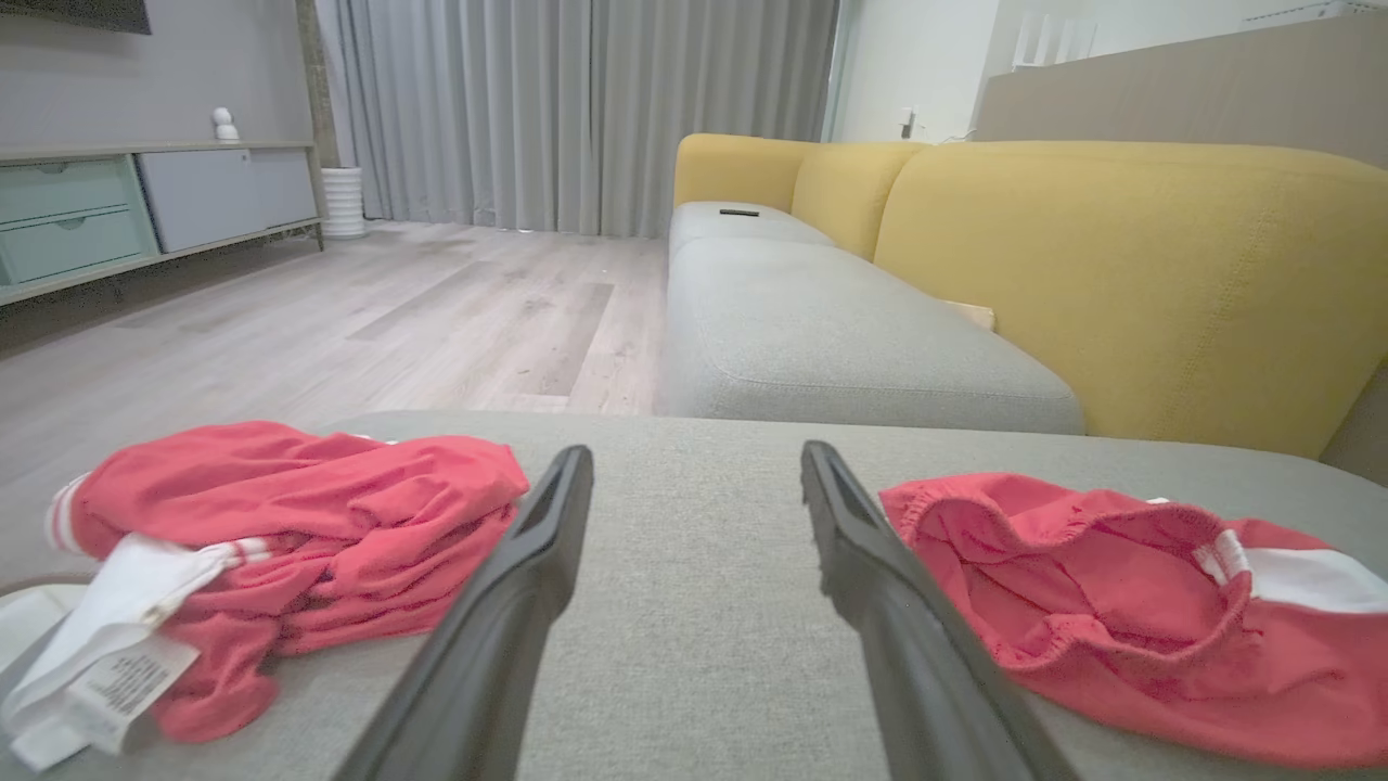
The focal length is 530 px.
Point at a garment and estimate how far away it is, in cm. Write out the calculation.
Pixel: (1106, 607)
Opposite edges: (1112, 726), (1160, 501)
Size in the image = sqrt((1160 - 1112)^2 + (726 - 501)^2) = 230 px
Physical size ≈ 10.7 cm
Depth = focal length * physical size / size in the image = 530 * 10.7 / 230 = 24.7 cm
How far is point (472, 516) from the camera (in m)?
0.267
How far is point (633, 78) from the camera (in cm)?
332.7
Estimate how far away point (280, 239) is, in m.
2.785
